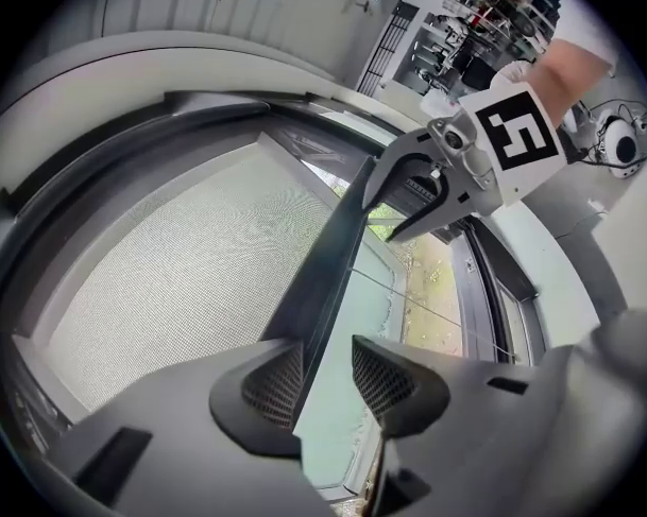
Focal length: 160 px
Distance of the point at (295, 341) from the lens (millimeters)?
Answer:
103mm, roughly.
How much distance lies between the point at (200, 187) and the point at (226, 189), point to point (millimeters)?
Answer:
Close to 65mm.
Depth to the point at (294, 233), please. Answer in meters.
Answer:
I'd say 0.429m.
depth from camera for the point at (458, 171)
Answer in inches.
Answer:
About 4.5in.
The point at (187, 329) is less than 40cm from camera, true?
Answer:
Yes.
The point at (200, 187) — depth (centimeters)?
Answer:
It's about 30.8cm away.
